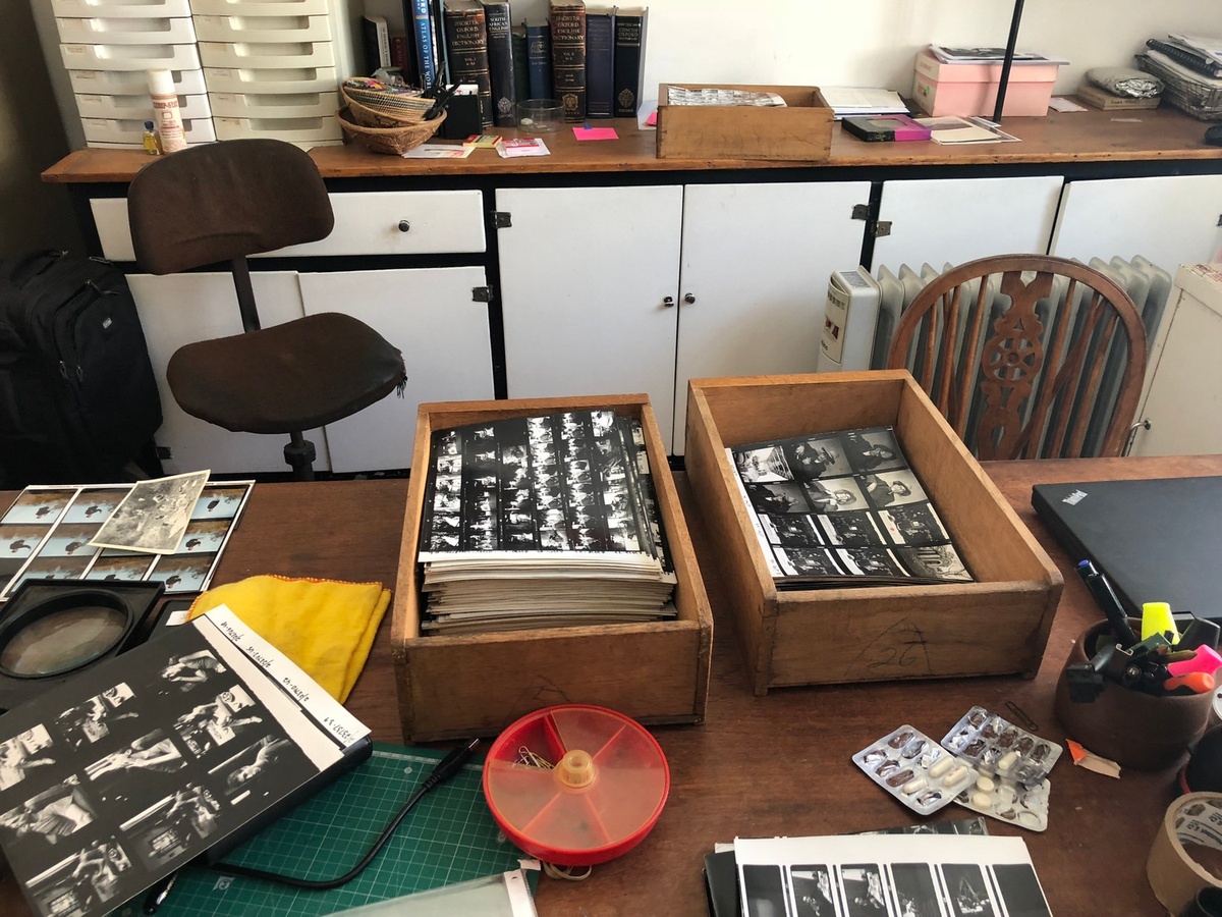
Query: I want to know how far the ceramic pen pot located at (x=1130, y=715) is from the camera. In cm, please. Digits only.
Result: 112.3
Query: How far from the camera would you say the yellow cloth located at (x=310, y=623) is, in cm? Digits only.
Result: 128.4
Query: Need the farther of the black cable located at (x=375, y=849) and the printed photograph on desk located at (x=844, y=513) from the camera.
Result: printed photograph on desk
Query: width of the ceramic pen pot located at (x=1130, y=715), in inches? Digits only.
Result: 4.8
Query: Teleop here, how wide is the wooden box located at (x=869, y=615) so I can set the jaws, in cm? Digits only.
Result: 29.2
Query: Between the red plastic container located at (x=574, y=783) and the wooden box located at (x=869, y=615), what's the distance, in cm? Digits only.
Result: 29.6
